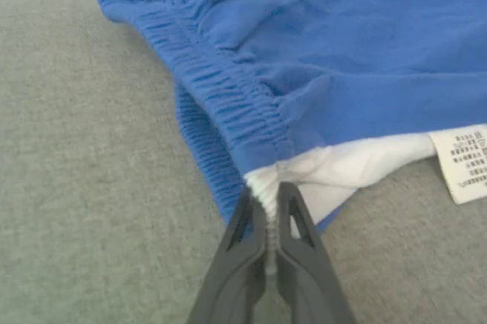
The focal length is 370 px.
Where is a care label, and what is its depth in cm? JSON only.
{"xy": [471, 166], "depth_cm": 14.1}
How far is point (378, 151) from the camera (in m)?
0.13
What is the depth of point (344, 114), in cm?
13.5
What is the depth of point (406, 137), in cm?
14.1
